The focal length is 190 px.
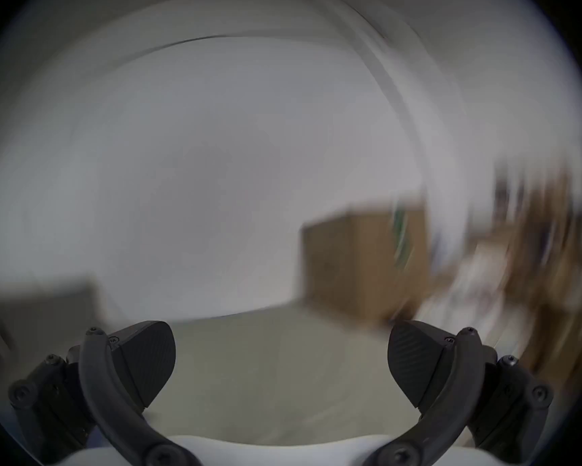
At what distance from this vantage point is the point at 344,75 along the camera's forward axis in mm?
1654

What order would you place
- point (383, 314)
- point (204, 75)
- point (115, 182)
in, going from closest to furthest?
point (383, 314), point (115, 182), point (204, 75)

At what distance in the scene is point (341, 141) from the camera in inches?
60.21

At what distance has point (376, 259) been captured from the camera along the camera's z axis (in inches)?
31.96

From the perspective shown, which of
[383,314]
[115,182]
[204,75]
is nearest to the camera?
[383,314]

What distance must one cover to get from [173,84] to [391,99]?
2436 millimetres

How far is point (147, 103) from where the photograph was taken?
1.01m

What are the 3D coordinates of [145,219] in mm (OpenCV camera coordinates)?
(-934, -90, 997)

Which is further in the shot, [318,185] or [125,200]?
[318,185]

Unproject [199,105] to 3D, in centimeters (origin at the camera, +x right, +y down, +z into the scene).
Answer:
(-69.1, -98.6, 115.8)

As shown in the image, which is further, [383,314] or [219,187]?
[219,187]

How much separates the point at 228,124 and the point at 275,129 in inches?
14.31

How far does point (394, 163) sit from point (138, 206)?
2.27 meters

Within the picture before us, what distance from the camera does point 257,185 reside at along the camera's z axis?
1.27 meters

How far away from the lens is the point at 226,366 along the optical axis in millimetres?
543

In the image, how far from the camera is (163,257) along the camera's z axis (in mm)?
1024

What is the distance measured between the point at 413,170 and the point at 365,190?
89.3cm

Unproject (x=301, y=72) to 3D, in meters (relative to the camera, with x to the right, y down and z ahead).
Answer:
(0.127, -1.594, 1.475)

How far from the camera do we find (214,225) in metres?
1.16

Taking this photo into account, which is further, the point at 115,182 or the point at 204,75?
the point at 204,75

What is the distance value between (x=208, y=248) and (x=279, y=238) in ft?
1.54

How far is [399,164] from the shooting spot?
69.71 inches

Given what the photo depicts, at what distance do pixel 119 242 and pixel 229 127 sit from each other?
112.0 centimetres
